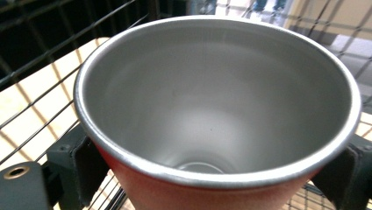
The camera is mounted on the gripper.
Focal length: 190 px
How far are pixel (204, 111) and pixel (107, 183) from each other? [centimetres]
About 11.8 centimetres.
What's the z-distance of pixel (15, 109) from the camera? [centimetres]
About 24.2 centimetres.
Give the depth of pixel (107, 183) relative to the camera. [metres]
About 0.173 metres.
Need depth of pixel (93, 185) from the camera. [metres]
About 0.074 metres.
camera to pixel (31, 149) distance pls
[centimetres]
About 20.6 centimetres.
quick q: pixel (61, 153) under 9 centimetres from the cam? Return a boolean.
True
